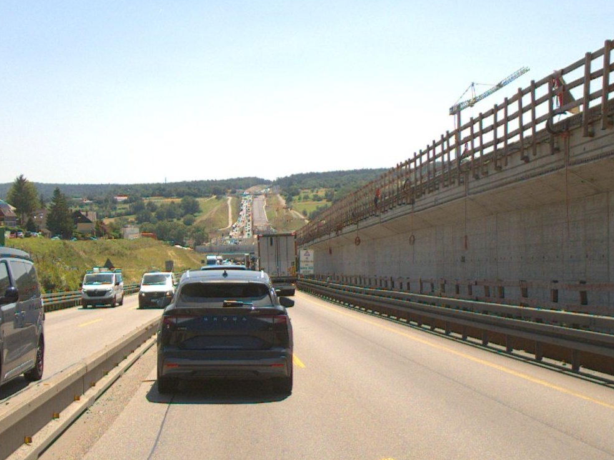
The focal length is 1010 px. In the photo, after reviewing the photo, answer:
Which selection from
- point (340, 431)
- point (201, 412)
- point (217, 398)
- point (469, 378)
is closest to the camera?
point (340, 431)

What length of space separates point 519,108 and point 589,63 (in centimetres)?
474

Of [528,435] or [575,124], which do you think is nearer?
[528,435]

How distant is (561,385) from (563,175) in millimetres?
11945

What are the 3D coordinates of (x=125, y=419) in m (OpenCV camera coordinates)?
(-1.99, 1.98, 10.91)

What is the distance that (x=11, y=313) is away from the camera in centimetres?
1349

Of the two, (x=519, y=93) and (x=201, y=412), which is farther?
(x=519, y=93)

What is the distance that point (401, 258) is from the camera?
53.8 metres

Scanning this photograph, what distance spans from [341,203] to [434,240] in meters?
27.9

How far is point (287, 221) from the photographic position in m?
67.1

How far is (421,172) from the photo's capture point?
4189 cm

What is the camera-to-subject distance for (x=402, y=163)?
46461 millimetres

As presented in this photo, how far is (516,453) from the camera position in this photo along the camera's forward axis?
9014 millimetres

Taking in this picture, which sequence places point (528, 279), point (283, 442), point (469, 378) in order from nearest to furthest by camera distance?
point (283, 442)
point (469, 378)
point (528, 279)

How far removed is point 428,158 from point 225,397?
2851 centimetres

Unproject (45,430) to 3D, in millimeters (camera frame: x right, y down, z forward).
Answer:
(-2399, 1749, 9077)

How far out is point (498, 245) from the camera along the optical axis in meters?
34.8

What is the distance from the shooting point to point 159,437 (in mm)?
9628

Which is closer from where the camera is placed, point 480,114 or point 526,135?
point 526,135

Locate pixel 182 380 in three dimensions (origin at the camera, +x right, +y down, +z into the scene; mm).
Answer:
(-1573, 1803, 12572)

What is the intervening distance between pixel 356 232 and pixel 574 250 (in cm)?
3889

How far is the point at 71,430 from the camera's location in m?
10.1

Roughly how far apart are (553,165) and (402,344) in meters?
6.38
